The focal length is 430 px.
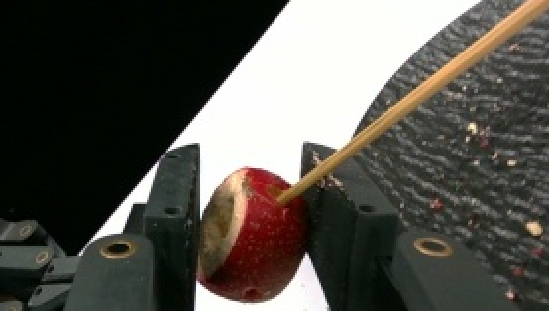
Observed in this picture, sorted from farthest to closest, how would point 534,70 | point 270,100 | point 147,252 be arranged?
point 270,100, point 534,70, point 147,252

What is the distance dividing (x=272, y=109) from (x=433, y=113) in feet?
0.608

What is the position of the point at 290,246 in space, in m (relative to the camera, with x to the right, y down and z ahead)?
(0.003, 0.020, 0.094)

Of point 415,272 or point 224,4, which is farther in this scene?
point 224,4

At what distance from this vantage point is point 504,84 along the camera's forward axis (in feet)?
0.684

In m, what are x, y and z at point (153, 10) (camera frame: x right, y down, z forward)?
(-0.320, -0.382, 1.105)

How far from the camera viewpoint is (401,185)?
0.676 feet

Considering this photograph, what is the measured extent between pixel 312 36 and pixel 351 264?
382 millimetres

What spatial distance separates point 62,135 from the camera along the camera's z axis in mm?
1038

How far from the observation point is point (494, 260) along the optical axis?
0.159 metres

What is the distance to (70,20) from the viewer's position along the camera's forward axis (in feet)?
3.290

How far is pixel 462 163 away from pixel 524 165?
2.4 centimetres

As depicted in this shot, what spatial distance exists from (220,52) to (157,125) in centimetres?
27.9

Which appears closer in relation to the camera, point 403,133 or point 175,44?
point 403,133

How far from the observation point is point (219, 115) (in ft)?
1.549

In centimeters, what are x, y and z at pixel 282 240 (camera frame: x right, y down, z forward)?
(0.1, 1.8, 9.3)

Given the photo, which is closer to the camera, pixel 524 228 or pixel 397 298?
pixel 397 298

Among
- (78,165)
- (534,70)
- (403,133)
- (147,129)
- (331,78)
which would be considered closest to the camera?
(534,70)

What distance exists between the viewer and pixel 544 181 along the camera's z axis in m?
0.168

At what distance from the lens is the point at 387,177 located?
0.701 ft

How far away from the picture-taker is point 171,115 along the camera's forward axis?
46.45 inches

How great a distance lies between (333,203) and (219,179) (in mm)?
292
